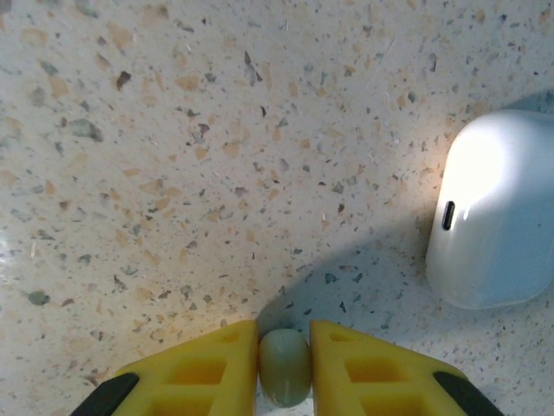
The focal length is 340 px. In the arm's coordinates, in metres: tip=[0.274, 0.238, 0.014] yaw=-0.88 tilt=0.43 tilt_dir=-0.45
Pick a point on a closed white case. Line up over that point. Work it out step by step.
Closed white case: pixel (494, 217)
Where the gripper would land: (283, 337)
Error right in the picture ≈ 0.053 m
Error up in the picture ≈ 0.031 m
Picture right, in the arm's axes = (cos(yaw), sin(yaw)) = (cos(-0.88), sin(-0.88)) = (0.637, -0.771)
Picture up, in the arm's axes = (-sin(yaw), cos(yaw)) = (0.771, 0.637)
Move = error right × picture right + error up × picture up = 0.053 × (0.637, -0.771) + 0.031 × (0.771, 0.637) = (0.058, -0.021) m
New position = tip + move = (0.274, 0.238) + (0.058, -0.021) = (0.332, 0.217) m
Length of the move = √(0.058² + (-0.021)²) = 0.062 m
Lined up before moving (within 0.02 m)? 0.062 ≥ 0.02, so no
